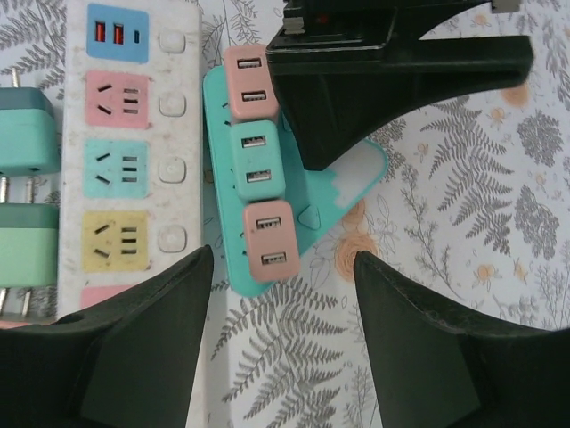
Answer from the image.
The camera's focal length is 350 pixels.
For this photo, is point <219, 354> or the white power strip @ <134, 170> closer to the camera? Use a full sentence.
From the camera's viewpoint, the closer of point <219, 354> and the white power strip @ <134, 170> is the white power strip @ <134, 170>.

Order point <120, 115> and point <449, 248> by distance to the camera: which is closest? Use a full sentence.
Of point <449, 248> and point <120, 115>, the one nearer the lens is point <120, 115>.

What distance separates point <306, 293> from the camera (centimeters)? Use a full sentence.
In camera coordinates, point <306, 293> has a depth of 26.2 cm.

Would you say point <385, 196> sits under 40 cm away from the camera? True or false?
true

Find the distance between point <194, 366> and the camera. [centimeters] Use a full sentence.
Point <194, 366> has a depth from the camera of 12.3 cm.

